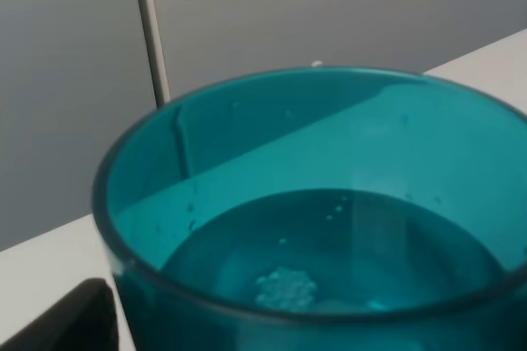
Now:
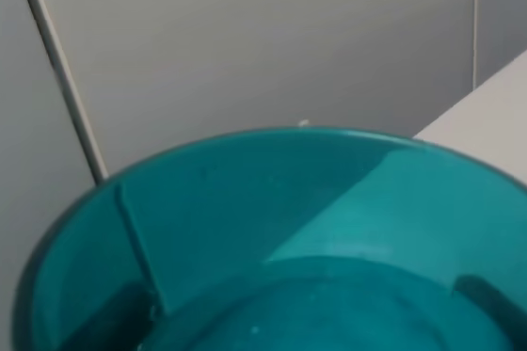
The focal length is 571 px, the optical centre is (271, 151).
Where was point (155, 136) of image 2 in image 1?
[211, 23]
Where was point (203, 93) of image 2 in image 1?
out of view
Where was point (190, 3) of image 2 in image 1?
out of view
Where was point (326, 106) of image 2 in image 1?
[378, 33]
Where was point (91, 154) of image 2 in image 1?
[149, 26]
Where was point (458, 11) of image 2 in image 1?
out of view
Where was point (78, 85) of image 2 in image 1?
out of view
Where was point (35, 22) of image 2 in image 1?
out of view
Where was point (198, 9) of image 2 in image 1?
out of view
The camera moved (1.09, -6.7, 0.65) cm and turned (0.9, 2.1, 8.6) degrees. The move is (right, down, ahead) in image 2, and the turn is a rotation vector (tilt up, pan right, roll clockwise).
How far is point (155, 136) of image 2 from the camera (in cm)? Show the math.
In image 1: (211, 23)
Lens distortion: small
Corrected for the turn = (211, 23) rotated by (-0.9, -2.1, -8.6) degrees = (172, 44)
Parallax in y = 44 - 136 = -92 px
Pixels from centre = 44 - 151 = -107 px
Depth = (focal length * move down - pixels from centre * move ahead) / parallax = (571 * (-6.7) - (-107) * 0.65) / (-92) = (-3825.7 - (-69.55)) / (-92) = -3756.15 / (-92) = 40.8 cm
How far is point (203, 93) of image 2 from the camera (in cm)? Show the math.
In image 1: out of view, so can't triangulate
Depth by eye: about 41.7 cm
